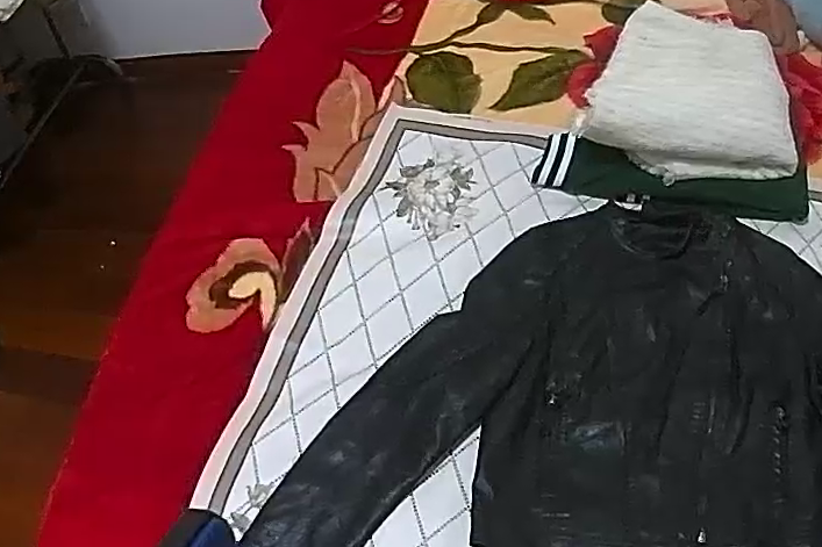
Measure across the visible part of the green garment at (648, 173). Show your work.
True span ≈ 38.7 cm
Endpoints: (539, 159), (806, 195)
Span in pixels = √((806 - 539)² + (195 - 159)²) = 269 px
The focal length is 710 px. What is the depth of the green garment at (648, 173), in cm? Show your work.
Distance from the camera = focal length × true span / span in pixels = 710 × 38.7 / 269 = 102.1 cm
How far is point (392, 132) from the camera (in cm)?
106.7
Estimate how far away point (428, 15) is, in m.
1.260
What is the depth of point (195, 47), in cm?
188.5
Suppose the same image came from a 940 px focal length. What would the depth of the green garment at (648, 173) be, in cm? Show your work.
Distance from the camera = focal length × true span / span in pixels = 940 × 38.7 / 269 = 135.2 cm
